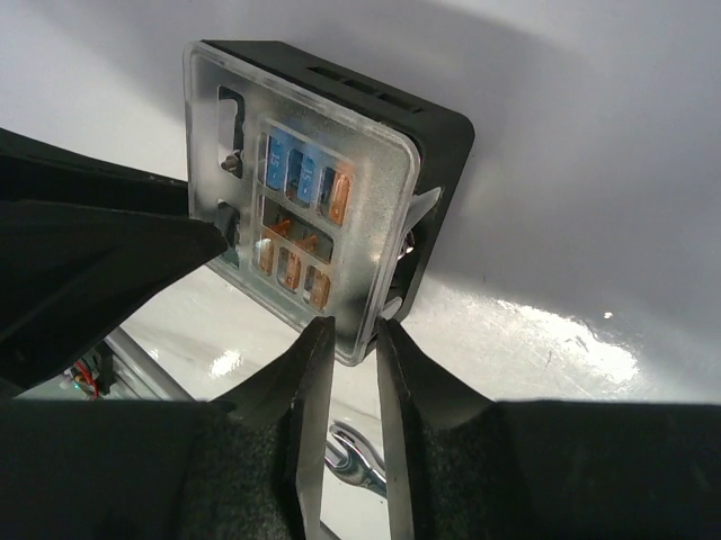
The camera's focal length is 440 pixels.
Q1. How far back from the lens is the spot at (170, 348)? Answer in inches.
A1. Roughly 12.4 inches.

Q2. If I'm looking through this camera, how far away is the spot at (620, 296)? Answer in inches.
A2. I'd estimate 5.0 inches.

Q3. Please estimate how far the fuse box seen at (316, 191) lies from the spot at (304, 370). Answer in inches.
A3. Looks like 2.3 inches.

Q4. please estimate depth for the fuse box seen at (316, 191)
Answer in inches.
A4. About 5.2 inches.

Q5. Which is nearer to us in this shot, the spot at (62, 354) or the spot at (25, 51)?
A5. The spot at (62, 354), by the look of it.

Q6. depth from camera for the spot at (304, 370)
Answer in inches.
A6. It's roughly 3.7 inches from the lens.

